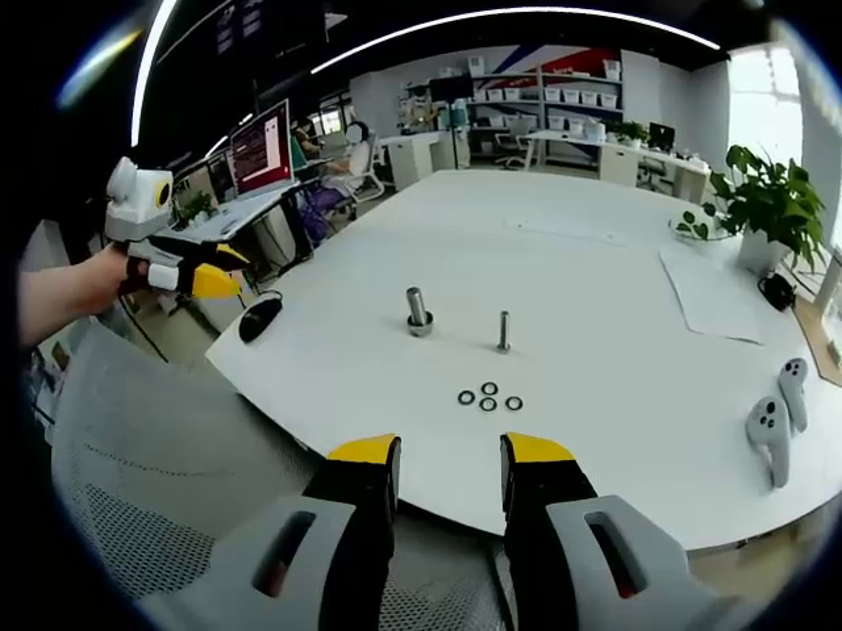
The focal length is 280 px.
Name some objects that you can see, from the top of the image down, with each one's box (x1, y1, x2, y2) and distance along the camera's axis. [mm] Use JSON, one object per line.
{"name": "computer monitor", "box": [230, 100, 293, 195], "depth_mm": 587}
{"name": "white storage bin", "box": [549, 116, 566, 131], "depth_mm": 3941}
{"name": "black computer mouse", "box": [238, 297, 283, 343], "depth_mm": 458}
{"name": "silver metal cylinder", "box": [497, 310, 509, 352], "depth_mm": 337}

